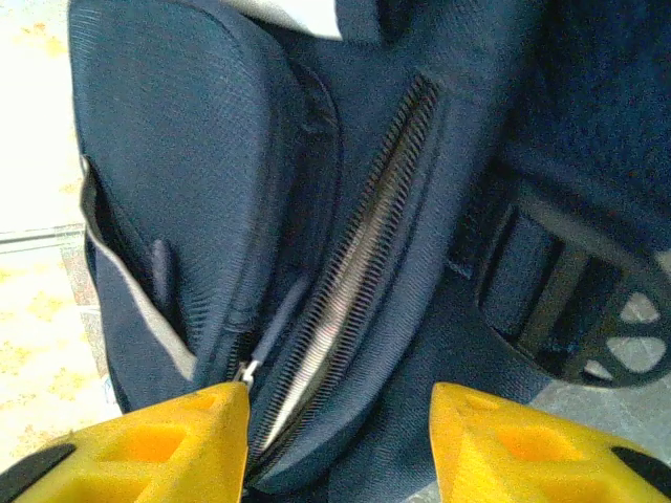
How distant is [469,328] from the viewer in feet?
0.349

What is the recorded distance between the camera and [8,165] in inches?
21.96

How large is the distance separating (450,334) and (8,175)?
697 millimetres

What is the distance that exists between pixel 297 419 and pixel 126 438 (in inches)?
2.27

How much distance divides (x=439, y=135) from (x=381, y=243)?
0.090 feet

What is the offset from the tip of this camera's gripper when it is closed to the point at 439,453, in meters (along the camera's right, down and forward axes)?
(0.021, 0.008, -0.008)

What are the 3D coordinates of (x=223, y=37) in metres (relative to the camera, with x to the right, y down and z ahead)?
(-0.030, -0.054, 0.105)

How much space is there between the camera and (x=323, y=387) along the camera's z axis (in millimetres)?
113

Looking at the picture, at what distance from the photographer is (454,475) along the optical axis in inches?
2.99

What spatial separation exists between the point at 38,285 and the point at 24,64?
43.3cm

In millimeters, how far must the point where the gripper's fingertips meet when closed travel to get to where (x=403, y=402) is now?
30

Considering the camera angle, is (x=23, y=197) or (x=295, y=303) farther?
(x=23, y=197)

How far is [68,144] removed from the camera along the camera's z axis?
21.46 inches

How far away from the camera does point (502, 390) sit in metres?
0.106

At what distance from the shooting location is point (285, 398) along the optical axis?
0.116m

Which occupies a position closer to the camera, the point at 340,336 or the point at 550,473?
the point at 550,473

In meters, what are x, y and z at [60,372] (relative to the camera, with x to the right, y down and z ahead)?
(-0.471, 0.210, 0.684)

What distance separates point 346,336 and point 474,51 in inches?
2.79

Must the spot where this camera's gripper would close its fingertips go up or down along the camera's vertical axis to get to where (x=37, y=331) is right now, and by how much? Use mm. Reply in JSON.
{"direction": "down", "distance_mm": 107}

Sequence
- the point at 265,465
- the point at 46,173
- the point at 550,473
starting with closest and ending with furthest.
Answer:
the point at 550,473
the point at 265,465
the point at 46,173

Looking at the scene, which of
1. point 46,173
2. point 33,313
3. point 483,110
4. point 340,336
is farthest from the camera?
point 33,313

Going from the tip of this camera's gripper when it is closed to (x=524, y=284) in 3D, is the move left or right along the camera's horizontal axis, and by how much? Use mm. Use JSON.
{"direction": "right", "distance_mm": 42}

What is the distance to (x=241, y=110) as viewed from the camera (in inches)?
4.10

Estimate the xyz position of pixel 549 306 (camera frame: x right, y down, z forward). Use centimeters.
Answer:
(4.7, 1.3, 9.2)

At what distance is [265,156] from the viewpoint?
0.338ft

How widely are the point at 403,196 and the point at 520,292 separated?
3.5 cm

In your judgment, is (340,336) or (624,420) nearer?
(340,336)
